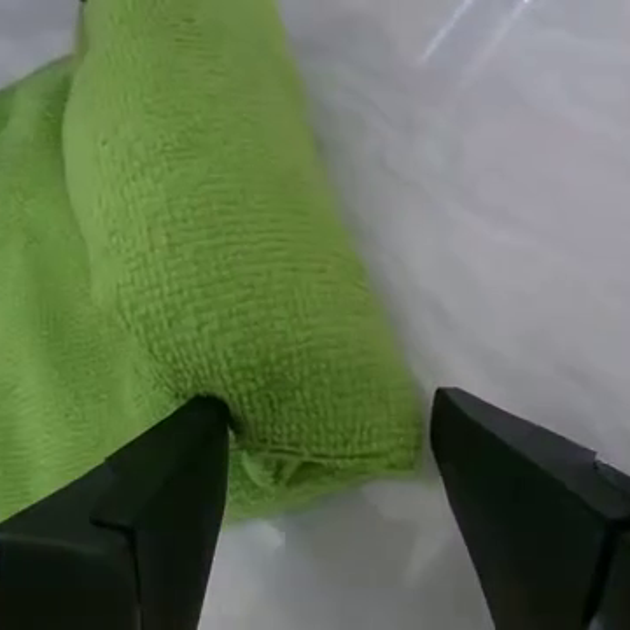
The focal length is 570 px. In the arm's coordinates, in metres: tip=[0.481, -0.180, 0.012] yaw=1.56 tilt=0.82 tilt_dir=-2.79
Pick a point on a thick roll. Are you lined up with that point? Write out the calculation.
Thick roll: at (207, 228)
Spot straight below the gripper: (342, 420)
Offset right in the picture ≈ -0.019 m
Offset up in the picture ≈ 0.035 m
Picture right, in the arm's axes = (cos(yaw), sin(yaw)) = (cos(1.56), sin(1.56)) = (0.011, 1.000)
Picture up, in the arm's axes = (-sin(yaw), cos(yaw)) = (-1.000, 0.011)
Move = offset right × picture right + offset up × picture up = -0.019 × (0.011, 1.000) + 0.035 × (-1.000, 0.011) = (-0.035, -0.019) m
New position = tip + move = (0.481, -0.180) + (-0.035, -0.019) = (0.446, -0.199) m
Distance to move = √((-0.035)² + (-0.019)²) = 0.040 m
Lined up (within 0.02 m)? 0.040 ≥ 0.02, so no
